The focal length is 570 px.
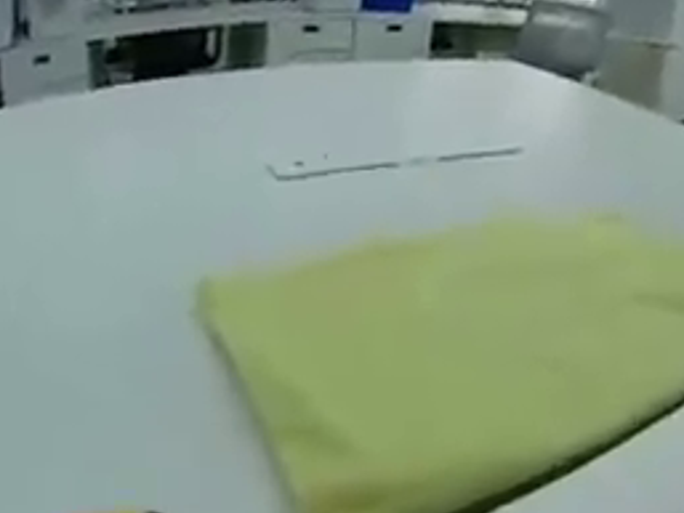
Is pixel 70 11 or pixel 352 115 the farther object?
pixel 70 11

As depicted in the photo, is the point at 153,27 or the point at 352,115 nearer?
the point at 352,115

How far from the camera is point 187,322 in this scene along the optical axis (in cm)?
34.1

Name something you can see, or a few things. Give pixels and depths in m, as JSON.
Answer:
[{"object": "thin line marking", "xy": [395, 160], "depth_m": 0.598}, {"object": "garment", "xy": [483, 357], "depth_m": 0.302}]

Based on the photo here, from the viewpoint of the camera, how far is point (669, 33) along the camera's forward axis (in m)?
3.58

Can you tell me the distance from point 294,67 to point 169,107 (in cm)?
34.7

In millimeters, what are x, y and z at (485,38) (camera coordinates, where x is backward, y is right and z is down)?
(-3278, 844, -1385)

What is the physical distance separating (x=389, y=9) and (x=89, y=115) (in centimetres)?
219.9

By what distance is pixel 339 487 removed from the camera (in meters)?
0.22

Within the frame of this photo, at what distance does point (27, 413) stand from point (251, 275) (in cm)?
17.8

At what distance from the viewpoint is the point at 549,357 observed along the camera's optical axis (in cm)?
29.9

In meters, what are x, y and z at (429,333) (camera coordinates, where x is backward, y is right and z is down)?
(-0.322, 0.051, 0.045)

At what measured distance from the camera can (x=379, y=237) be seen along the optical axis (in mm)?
432

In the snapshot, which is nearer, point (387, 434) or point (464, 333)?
point (387, 434)

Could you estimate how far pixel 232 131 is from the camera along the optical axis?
694mm

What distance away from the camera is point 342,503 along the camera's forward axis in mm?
213

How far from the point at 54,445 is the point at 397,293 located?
229 mm

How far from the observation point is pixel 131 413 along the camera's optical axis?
272mm
